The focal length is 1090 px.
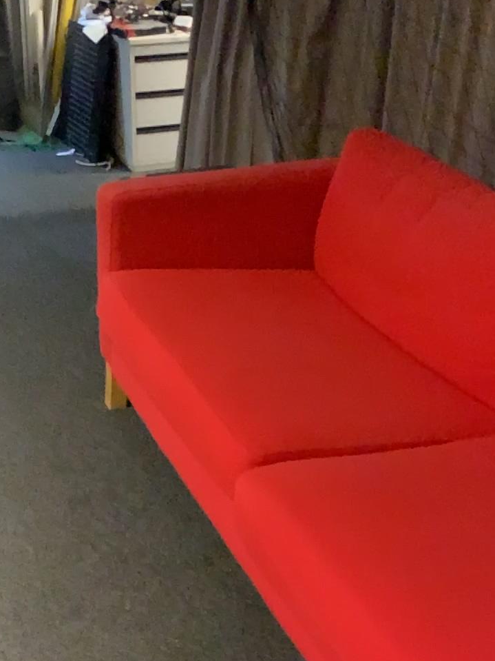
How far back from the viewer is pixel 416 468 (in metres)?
2.02

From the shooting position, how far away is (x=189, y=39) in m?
4.17

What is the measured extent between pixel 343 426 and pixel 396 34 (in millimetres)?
1623

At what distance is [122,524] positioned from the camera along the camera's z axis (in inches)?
98.5

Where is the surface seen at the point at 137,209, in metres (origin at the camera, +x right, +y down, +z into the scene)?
(-0.28, -0.30, 2.73)

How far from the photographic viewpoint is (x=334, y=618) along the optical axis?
1.65m

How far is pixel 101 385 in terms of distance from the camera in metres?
3.08

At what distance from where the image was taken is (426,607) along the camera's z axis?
1.63 meters

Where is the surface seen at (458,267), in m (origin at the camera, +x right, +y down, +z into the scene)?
(0.46, -0.14, 2.40)

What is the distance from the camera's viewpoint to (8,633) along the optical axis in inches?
84.9

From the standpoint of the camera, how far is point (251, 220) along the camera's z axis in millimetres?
2887

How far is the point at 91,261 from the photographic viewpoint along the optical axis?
3803 millimetres

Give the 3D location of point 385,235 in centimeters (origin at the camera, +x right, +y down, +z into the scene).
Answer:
(33, -23, 263)

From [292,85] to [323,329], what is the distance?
1354mm
